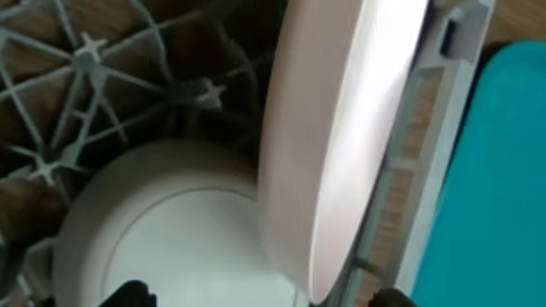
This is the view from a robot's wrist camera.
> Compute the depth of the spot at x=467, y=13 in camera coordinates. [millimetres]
284 mm
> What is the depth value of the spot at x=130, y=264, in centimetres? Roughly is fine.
23 cm
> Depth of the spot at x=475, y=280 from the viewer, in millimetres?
400 mm
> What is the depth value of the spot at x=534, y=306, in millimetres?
418 mm
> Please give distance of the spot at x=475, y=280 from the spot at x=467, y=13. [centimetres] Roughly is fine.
20 cm
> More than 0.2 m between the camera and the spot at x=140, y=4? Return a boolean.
true
